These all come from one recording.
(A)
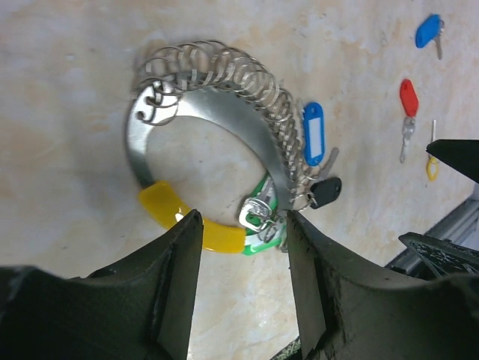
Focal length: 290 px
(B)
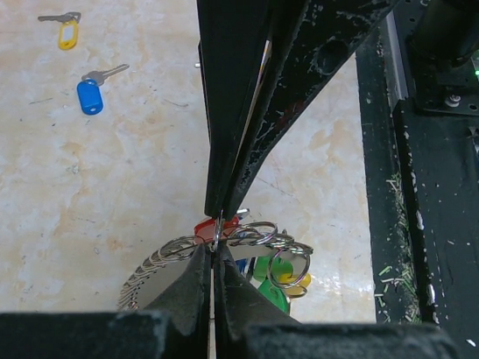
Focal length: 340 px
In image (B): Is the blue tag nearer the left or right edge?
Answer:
Left.
